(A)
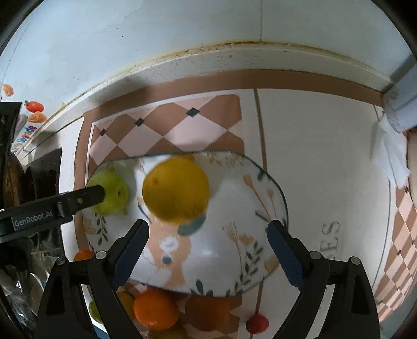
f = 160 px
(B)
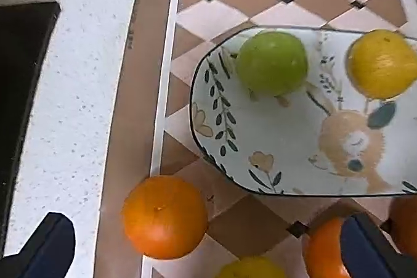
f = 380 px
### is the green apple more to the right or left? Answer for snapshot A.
Left.

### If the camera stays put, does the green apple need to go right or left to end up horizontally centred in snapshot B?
Left.

